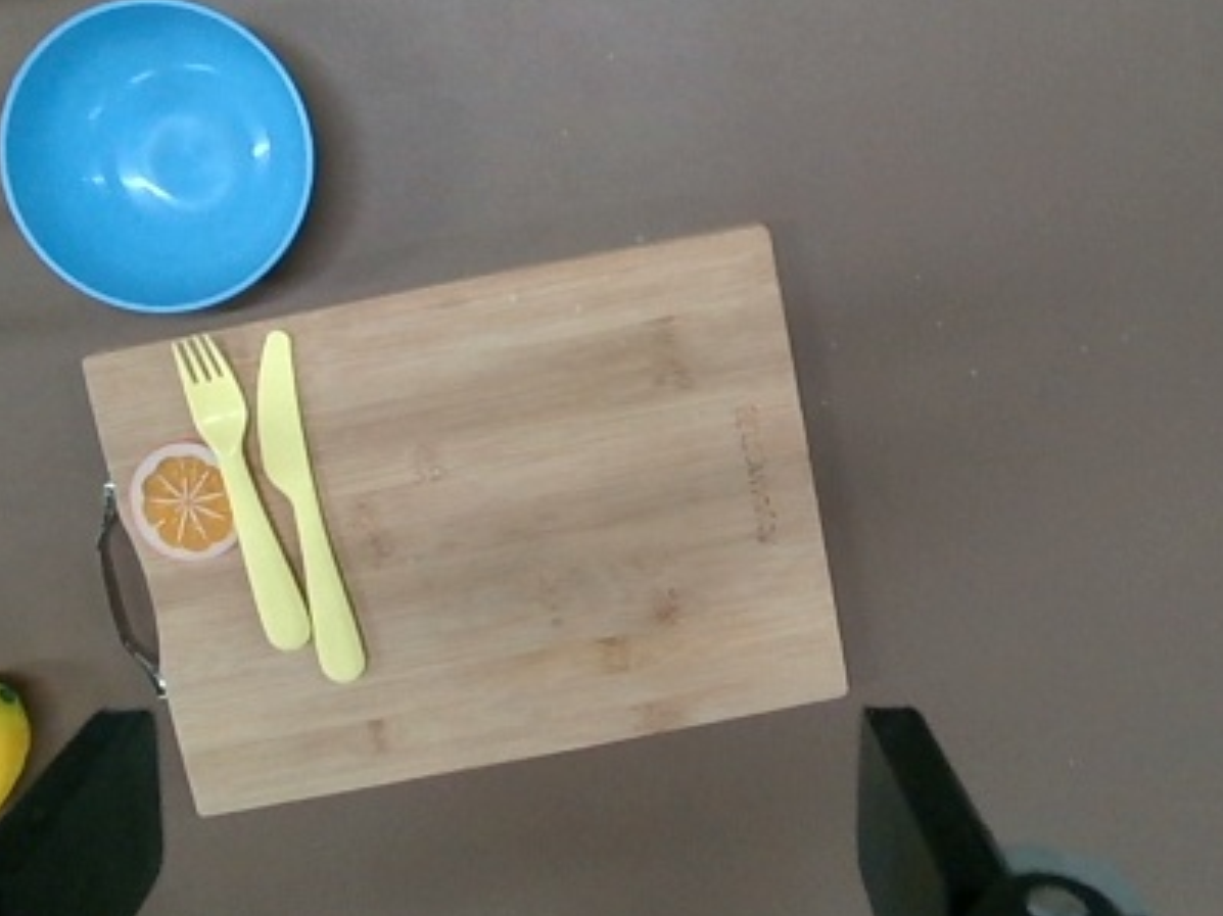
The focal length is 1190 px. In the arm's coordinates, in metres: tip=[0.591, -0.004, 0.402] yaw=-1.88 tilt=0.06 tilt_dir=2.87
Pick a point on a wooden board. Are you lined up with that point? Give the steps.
Wooden board: pixel (559, 448)
Going straight down, the gripper lands at: (562, 292)
Gap right in the image ~ -0.003 m
Gap up in the image ~ -0.075 m
Image right, in the arm's axes = (cos(yaw), sin(yaw)) = (cos(-1.88), sin(-1.88)) = (-0.304, -0.953)
Image up, in the arm's axes = (-sin(yaw), cos(yaw)) = (0.953, -0.304)
Move = gap right * image right + gap up * image up = -0.003 * (-0.304, -0.953) + (-0.075) * (0.953, -0.304) = (-0.071, 0.026) m
Goal = tip + move = (0.591, -0.004) + (-0.071, 0.026) = (0.520, 0.022) m
Distance to move = sqrt((-0.071)**2 + 0.026**2) = 0.076 m
Lined up (within 0.02 m)? 0.076 >= 0.02, so no
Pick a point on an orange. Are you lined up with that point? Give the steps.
Orange: pixel (179, 500)
Going straight down, the gripper lands at: (562, 292)
Gap right in the image ~ -0.183 m
Gap up in the image ~ -0.095 m
Image right, in the arm's axes = (cos(yaw), sin(yaw)) = (cos(-1.88), sin(-1.88)) = (-0.304, -0.953)
Image up, in the arm's axes = (-sin(yaw), cos(yaw)) = (0.953, -0.304)
Move = gap right * image right + gap up * image up = -0.183 * (-0.304, -0.953) + (-0.095) * (0.953, -0.304) = (-0.035, 0.203) m
Goal = tip + move = (0.591, -0.004) + (-0.035, 0.203) = (0.556, 0.199) m
Distance to move = sqrt((-0.035)**2 + 0.203**2) = 0.206 m
Lined up (within 0.02 m)? 0.206 >= 0.02, so no
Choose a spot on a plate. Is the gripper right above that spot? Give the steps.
Plate: pixel (157, 163)
Going straight down, the gripper lands at: (562, 292)
Gap right in the image ~ -0.184 m
Gap up in the image ~ 0.063 m
Image right, in the arm's axes = (cos(yaw), sin(yaw)) = (cos(-1.88), sin(-1.88)) = (-0.304, -0.953)
Image up, in the arm's axes = (-sin(yaw), cos(yaw)) = (0.953, -0.304)
Move = gap right * image right + gap up * image up = -0.184 * (-0.304, -0.953) + 0.063 * (0.953, -0.304) = (0.116, 0.156) m
Goal = tip + move = (0.591, -0.004) + (0.116, 0.156) = (0.707, 0.152) m
Distance to move = sqrt(0.116**2 + 0.156**2) = 0.194 m
Lined up (within 0.02 m)? 0.194 >= 0.02, so no
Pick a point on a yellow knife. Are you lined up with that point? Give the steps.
Yellow knife: pixel (280, 418)
Going straight down, the gripper lands at: (562, 292)
Gap right in the image ~ -0.133 m
Gap up in the image ~ -0.056 m
Image right, in the arm's axes = (cos(yaw), sin(yaw)) = (cos(-1.88), sin(-1.88)) = (-0.304, -0.953)
Image up, in the arm's axes = (-sin(yaw), cos(yaw)) = (0.953, -0.304)
Move = gap right * image right + gap up * image up = -0.133 * (-0.304, -0.953) + (-0.056) * (0.953, -0.304) = (-0.013, 0.144) m
Goal = tip + move = (0.591, -0.004) + (-0.013, 0.144) = (0.578, 0.140) m
Distance to move = sqrt((-0.013)**2 + 0.144**2) = 0.145 m
Lined up (within 0.02 m)? 0.145 >= 0.02, so no
